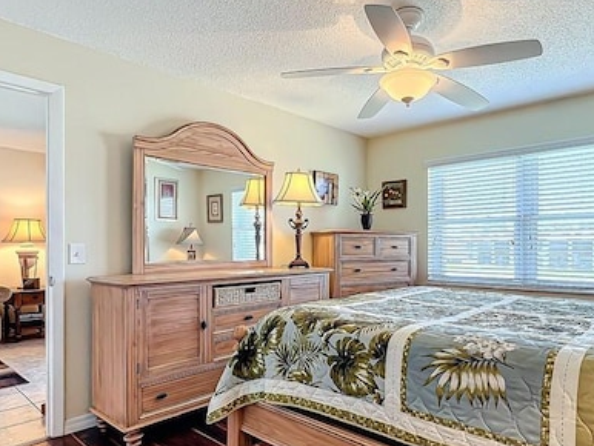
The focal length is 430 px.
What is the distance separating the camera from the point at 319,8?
2294 mm

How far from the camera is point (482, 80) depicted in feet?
10.1

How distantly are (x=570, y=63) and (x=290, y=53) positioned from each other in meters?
1.85

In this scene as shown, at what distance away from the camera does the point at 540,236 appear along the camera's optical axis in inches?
137

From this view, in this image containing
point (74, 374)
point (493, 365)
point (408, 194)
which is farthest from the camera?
point (408, 194)

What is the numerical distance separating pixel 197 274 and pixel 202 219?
59 cm

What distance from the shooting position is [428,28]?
7.75 ft

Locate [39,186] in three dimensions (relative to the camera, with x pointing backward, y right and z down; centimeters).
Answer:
(-623, -321, -43)

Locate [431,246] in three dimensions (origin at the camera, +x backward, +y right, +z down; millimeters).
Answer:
(-4339, 1413, 252)

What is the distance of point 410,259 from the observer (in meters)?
4.26

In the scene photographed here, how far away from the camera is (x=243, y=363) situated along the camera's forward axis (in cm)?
211

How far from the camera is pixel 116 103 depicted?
123 inches

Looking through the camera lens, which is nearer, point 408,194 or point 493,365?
point 493,365

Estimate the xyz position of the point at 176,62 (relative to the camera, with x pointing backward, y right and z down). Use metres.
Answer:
(-3.17, -0.77, -1.06)

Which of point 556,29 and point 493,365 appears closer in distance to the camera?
point 493,365

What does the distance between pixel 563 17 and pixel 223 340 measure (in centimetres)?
275

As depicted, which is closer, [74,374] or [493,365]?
[493,365]

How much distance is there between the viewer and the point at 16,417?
3.09m

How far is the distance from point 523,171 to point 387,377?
9.38ft

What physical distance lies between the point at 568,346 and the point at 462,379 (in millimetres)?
356

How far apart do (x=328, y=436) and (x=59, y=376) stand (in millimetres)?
1836

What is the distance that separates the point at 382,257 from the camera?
413cm

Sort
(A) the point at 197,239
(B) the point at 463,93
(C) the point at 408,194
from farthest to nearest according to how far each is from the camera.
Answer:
1. (C) the point at 408,194
2. (A) the point at 197,239
3. (B) the point at 463,93
